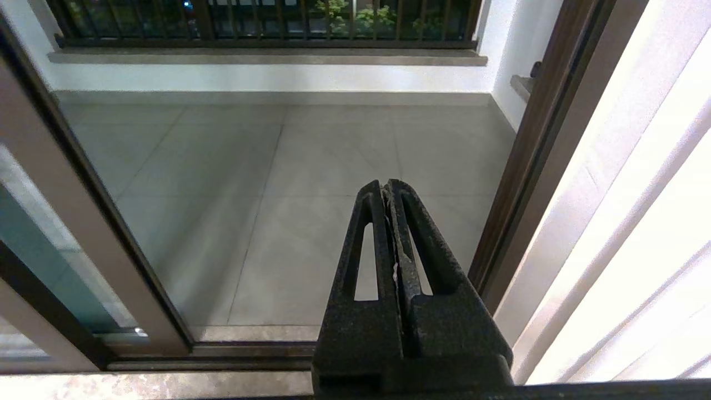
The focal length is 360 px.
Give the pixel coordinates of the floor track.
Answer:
[250, 350]

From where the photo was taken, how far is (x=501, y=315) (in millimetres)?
857

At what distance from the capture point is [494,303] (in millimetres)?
859
